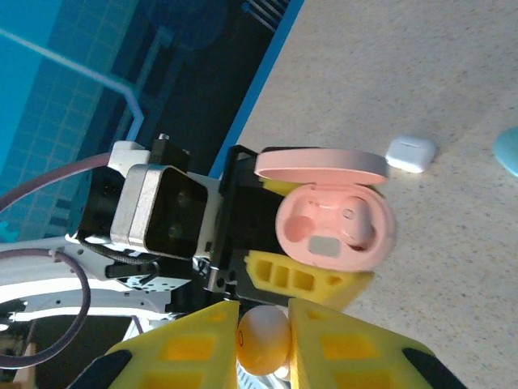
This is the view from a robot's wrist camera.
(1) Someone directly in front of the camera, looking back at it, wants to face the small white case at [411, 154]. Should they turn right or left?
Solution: Left
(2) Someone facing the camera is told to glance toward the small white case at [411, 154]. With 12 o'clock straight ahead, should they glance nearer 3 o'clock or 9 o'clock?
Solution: 9 o'clock
